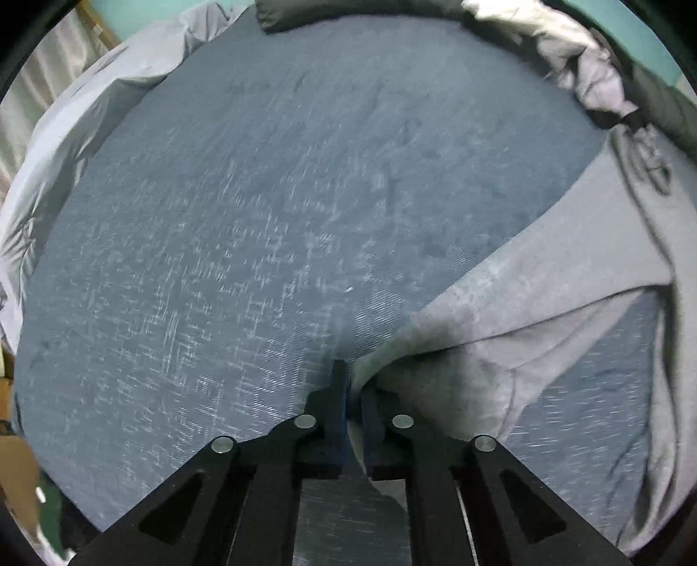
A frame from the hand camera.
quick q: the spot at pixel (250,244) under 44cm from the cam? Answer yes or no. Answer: yes
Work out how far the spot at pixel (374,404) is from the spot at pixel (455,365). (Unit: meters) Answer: 0.069
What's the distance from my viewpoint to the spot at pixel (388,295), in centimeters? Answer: 16.4
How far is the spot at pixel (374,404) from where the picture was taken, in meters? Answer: 0.095
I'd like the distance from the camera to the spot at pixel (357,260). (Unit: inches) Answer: 6.8
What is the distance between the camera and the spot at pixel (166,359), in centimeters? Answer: 15.2
